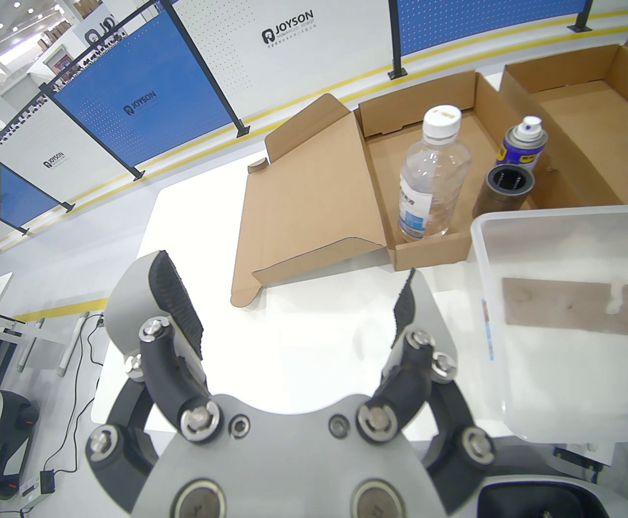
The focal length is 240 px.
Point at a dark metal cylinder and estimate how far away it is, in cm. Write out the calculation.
Position in the image: (507, 186)
Opposite edges: (482, 186), (523, 202)
Span in pixels = sqrt((523 - 482)^2 + (202 - 186)^2) = 44 px
Physical span ≈ 4.7 cm
Depth = focal length * physical span / span in pixels = 240 * 4.7 / 44 = 25.6 cm
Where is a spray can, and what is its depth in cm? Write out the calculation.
Position in the image: (524, 141)
Opposite edges: (516, 164), (534, 116)
Span in pixels = sqrt((534 - 516)^2 + (164 - 116)^2) = 51 px
Physical span ≈ 5.3 cm
Depth = focal length * physical span / span in pixels = 240 * 5.3 / 51 = 24.9 cm
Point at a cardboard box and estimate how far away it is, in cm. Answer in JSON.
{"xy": [324, 204], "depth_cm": 38.0}
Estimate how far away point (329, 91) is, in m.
2.11
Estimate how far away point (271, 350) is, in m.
0.35
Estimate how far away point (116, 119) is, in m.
2.21
